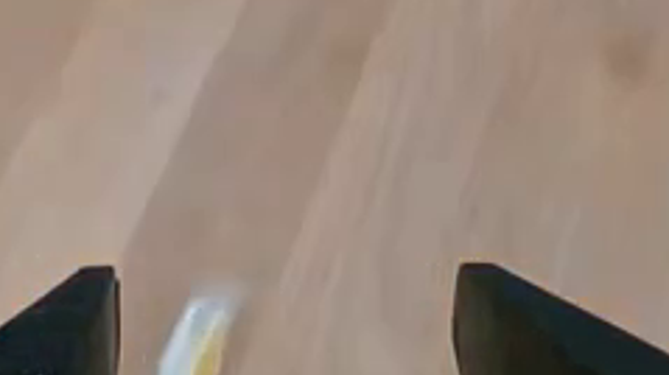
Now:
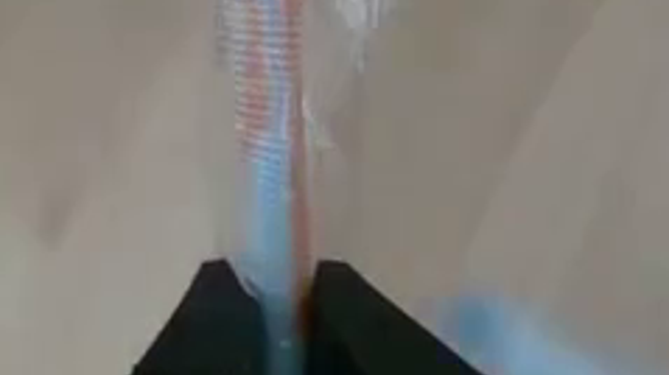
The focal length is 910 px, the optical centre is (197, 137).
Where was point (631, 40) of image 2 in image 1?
[325, 258]
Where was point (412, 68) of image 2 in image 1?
[152, 293]
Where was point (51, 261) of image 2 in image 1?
out of view
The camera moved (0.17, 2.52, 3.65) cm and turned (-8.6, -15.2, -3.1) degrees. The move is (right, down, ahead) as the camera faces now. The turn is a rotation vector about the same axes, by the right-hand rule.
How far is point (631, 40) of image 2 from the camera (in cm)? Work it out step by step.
Match in image 1: (325, 258)
Lens distortion: small
Corrected for the turn = (325, 258) rotated by (8.6, 15.2, 3.1) degrees = (581, 138)
Shift in y = 138 − 40 = 98 px
Pixels from centre = 138 − 137 = 1 px
Depth = (focal length × move down − pixels from centre × move ahead) / shift = (910 × 2.52 − 1 × 3.65) / 98 = (2293.2 − 3.65) / 98 = 2289.55 / 98 = 23.4 cm
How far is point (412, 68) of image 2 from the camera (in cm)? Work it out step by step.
Match in image 1: (152, 293)
Lens distortion: small
Corrected for the turn = (152, 293) rotated by (8.6, 15.2, 3.1) degrees = (391, 160)
Shift in y = 160 − 68 = 92 px
Pixels from centre = 160 − 137 = 23 px
Depth = (focal length × move down − pixels from centre × move ahead) / shift = (910 × 2.52 − 23 × 3.65) / 92 = (2293.2 − 83.95) / 92 = 2209.25 / 92 = 24.0 cm
